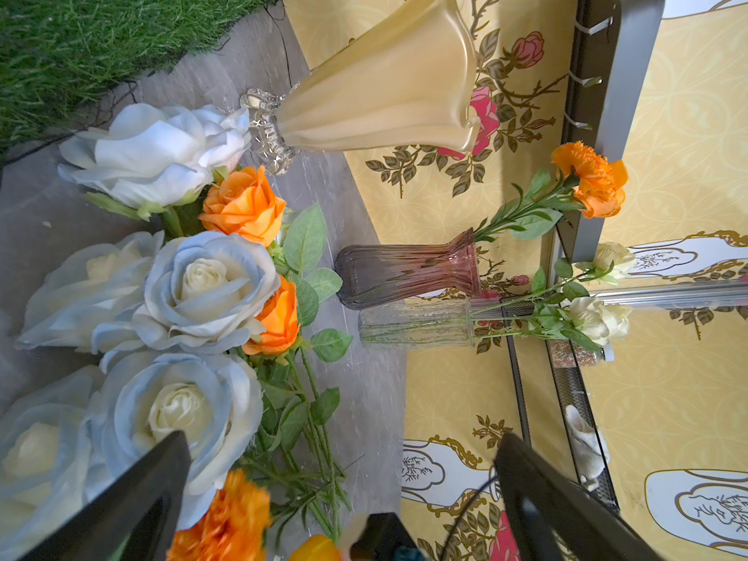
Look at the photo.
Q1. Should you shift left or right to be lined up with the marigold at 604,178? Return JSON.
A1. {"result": "right"}

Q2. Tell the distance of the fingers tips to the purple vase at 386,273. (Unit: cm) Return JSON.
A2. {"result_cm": 40.3}

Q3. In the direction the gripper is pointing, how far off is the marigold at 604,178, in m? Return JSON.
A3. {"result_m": 0.273}

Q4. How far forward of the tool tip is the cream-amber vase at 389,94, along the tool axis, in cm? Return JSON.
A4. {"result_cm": 24.8}

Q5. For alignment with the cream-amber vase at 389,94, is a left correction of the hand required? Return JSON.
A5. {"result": false}

